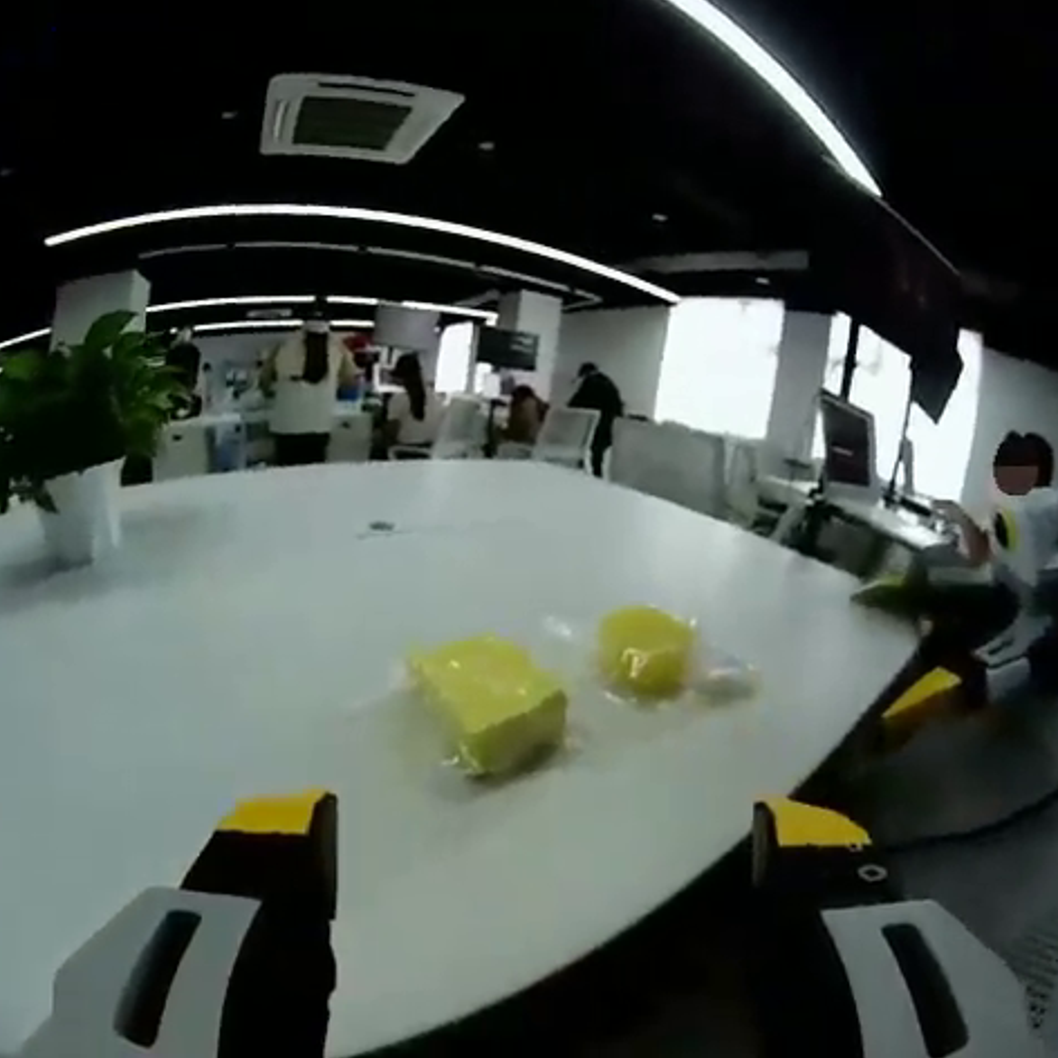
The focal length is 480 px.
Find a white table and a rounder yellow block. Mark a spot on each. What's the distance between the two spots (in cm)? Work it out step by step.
White table: pixel (142, 669), depth ≈ 27.2 cm
Rounder yellow block: pixel (646, 648), depth ≈ 35.0 cm
Gap across the image ≈ 39.8 cm
Depth gap = 35.0 − 27.2 = 7.8 cm
Distance = √(gap across the image² + depth gap²) = √(39.8² + 7.8²) = 40.6 cm
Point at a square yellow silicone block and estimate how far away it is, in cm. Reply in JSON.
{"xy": [489, 702], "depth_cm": 26.1}
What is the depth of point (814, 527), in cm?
101.7
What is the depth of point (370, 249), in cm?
400.1
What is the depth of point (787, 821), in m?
0.089
